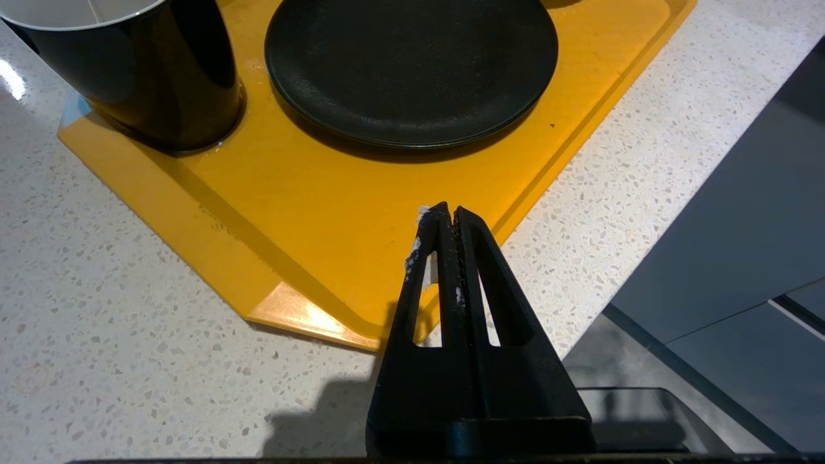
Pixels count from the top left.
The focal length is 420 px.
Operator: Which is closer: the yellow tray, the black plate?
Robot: The yellow tray.
